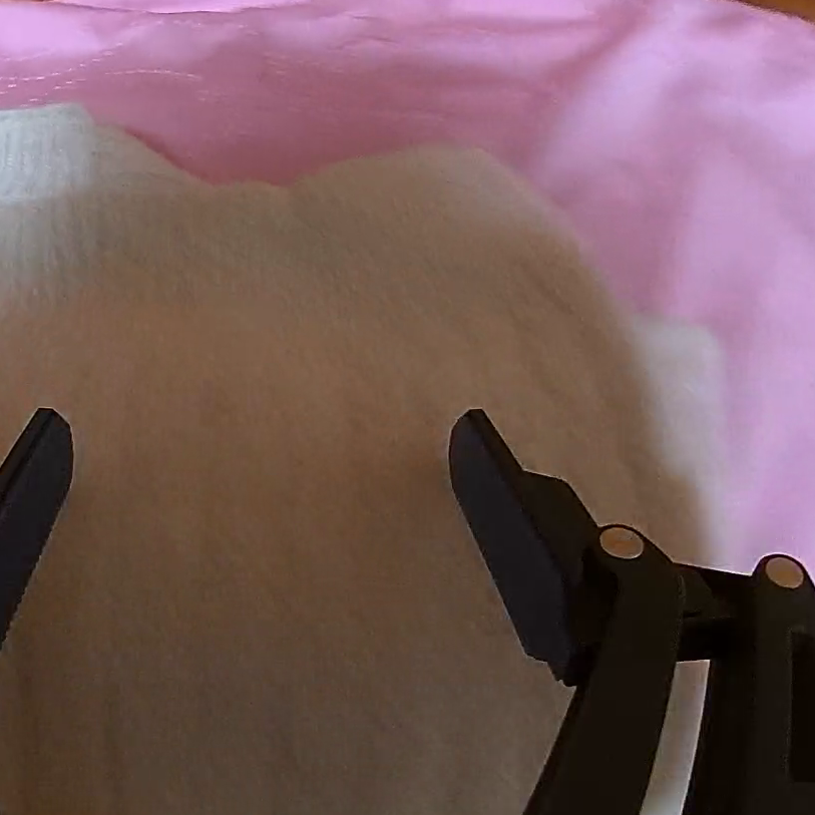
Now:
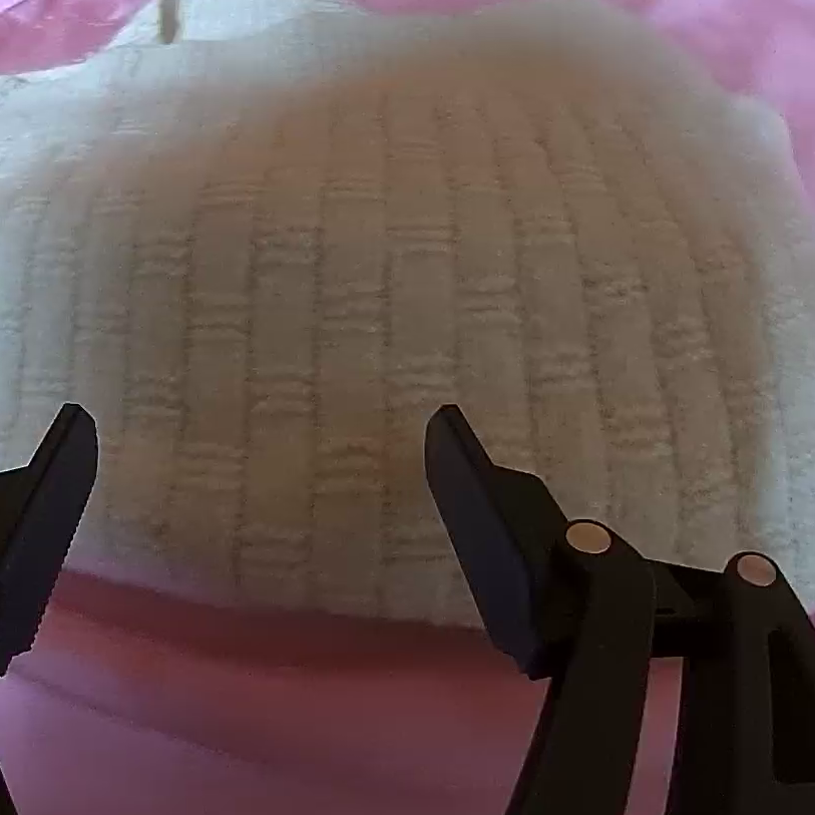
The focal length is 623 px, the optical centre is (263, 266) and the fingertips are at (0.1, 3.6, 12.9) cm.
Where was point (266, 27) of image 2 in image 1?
[44, 188]
